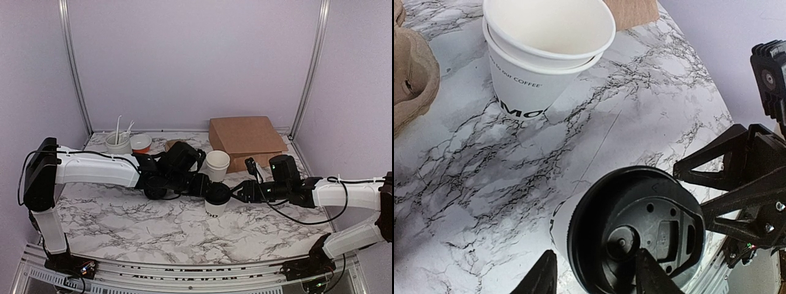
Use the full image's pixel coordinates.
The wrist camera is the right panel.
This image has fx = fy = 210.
Q1. How far off is the surface at (x=476, y=68) from whoever took this picture?
A: 82 cm B: 40 cm C: 20 cm
A1. C

Q2. Is the distance from the camera to the takeout coffee at (x=664, y=202) smaller than the distance from the camera to the surface at (x=703, y=192)?
A: No B: Yes
A2. B

Q3. The surface at (x=628, y=204) and the surface at (x=511, y=92): which of them is farther from the lens?
A: the surface at (x=511, y=92) B: the surface at (x=628, y=204)
A3. A

